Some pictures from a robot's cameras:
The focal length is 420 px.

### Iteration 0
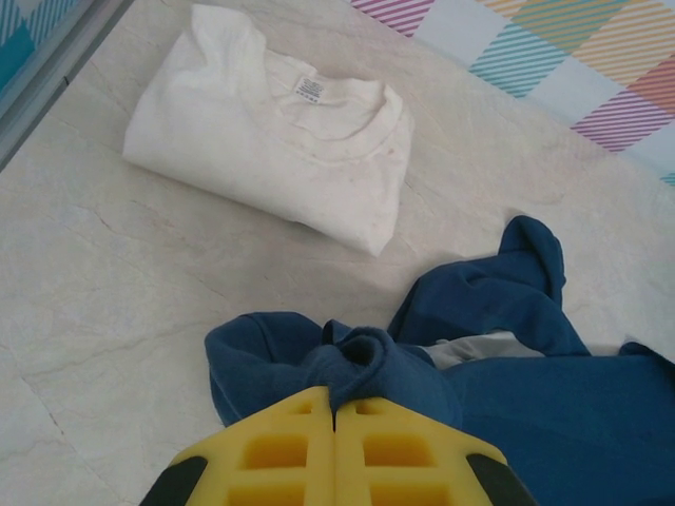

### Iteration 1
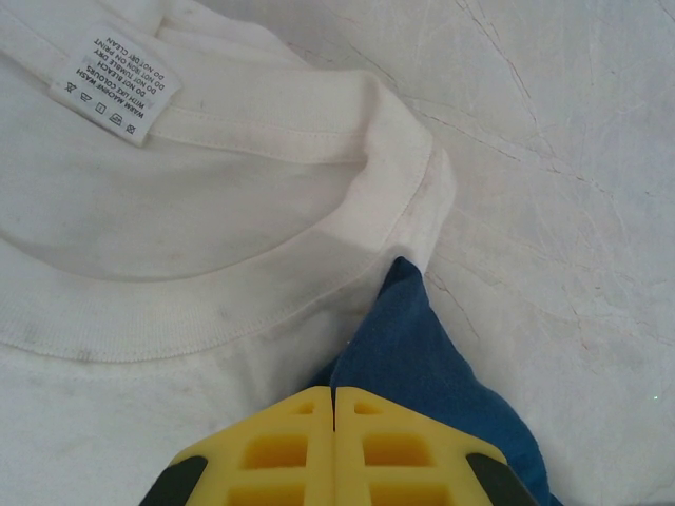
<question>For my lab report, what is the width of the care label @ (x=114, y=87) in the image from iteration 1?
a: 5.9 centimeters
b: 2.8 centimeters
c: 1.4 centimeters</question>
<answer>b</answer>
